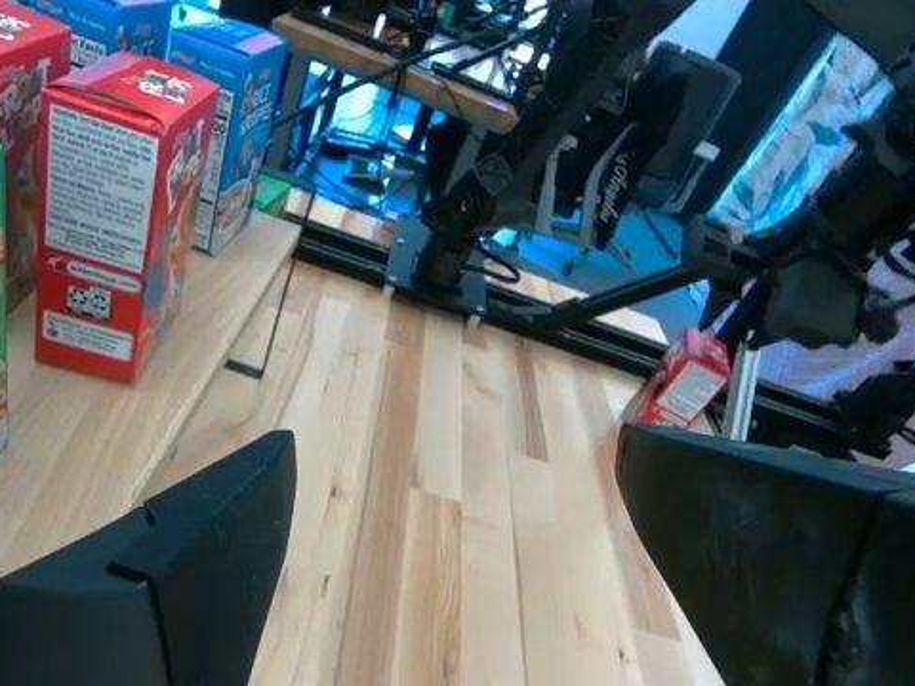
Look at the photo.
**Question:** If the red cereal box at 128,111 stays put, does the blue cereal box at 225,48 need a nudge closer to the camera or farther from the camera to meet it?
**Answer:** closer

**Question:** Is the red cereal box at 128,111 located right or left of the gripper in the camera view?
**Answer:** left

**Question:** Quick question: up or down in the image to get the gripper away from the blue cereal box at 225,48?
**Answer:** down

